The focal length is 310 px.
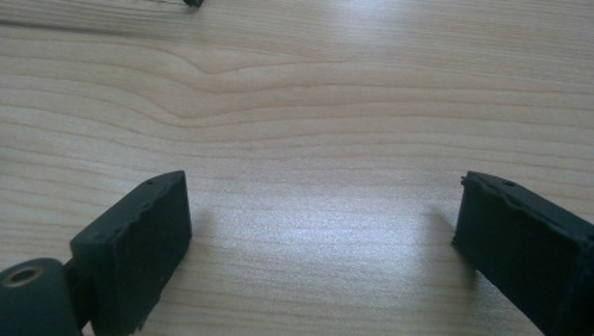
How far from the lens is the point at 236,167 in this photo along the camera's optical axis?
4.53 inches

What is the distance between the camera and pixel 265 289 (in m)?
0.095

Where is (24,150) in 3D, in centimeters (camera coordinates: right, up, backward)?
(-10.7, 0.7, -11.8)

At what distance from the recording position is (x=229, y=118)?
12.5cm

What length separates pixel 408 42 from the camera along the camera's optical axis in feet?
0.474

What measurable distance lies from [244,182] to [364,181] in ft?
0.145

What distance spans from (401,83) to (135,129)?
0.374 feet

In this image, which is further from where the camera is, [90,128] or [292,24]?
[292,24]

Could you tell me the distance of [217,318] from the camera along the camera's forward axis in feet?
0.299

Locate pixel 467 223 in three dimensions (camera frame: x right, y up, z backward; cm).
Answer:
(4.7, -1.5, -8.3)

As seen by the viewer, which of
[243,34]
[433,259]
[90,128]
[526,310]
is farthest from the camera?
[243,34]

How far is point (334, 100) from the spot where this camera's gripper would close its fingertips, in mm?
40

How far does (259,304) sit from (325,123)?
0.233 ft

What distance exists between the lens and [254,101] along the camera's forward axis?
0.424 ft

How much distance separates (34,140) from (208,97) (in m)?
0.070

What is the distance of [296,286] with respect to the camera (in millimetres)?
95

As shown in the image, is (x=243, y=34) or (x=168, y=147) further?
(x=243, y=34)

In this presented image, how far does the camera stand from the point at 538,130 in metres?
0.122

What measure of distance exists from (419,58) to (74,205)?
0.154m

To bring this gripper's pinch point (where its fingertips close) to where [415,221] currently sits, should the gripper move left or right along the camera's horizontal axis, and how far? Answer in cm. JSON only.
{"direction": "right", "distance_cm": 3.2}

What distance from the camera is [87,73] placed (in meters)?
0.137

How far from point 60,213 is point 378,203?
0.112 meters

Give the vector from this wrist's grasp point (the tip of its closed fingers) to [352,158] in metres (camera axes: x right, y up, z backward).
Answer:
(0.012, 0.010, -0.004)

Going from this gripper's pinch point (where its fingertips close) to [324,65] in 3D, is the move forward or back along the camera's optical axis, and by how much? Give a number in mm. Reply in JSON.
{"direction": "forward", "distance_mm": 26}

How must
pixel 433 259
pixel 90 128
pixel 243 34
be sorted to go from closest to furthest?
pixel 433 259 < pixel 90 128 < pixel 243 34

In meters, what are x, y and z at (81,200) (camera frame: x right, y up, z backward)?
(-0.077, -0.012, -0.109)

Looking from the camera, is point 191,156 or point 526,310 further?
point 191,156
